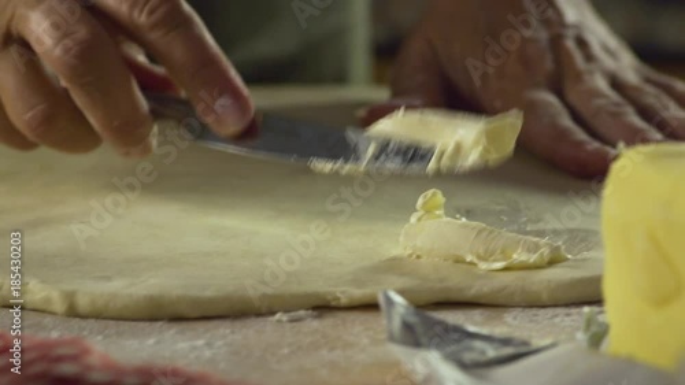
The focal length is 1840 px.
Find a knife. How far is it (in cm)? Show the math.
Pixel: (302, 141)
Edge pixels: (151, 111), (428, 163)
Apparent span = √((428 - 151)² + (163 - 111)²) = 282 px
True span ≈ 10.5 cm
Depth = focal length × true span / apparent span = 1840 × 10.5 / 282 = 68.5 cm
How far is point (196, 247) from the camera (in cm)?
66.3
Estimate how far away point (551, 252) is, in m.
0.64
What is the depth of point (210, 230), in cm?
68.4
